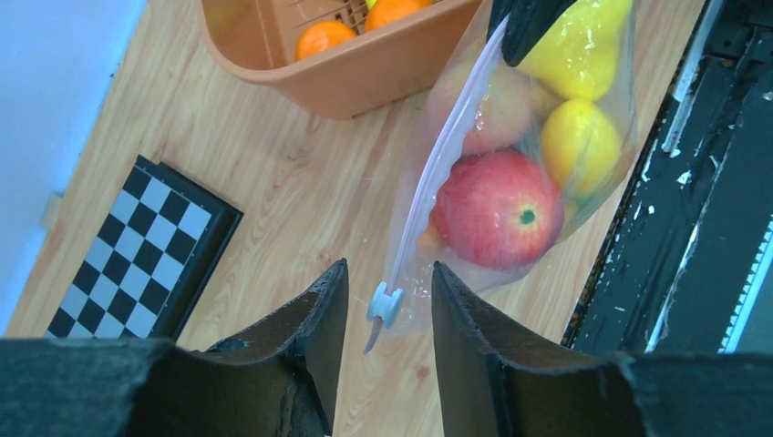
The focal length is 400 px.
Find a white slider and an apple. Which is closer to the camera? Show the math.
White slider: pixel (385, 305), depth ≈ 14.7 cm
Apple: pixel (498, 216), depth ≈ 22.3 cm
Depths: 14.7 < 22.3
Closer to the camera: white slider
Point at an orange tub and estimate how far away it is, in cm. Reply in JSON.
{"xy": [385, 66], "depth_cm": 35.3}
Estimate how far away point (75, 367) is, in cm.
3.2
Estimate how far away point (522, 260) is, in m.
0.232
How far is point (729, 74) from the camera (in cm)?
38.9
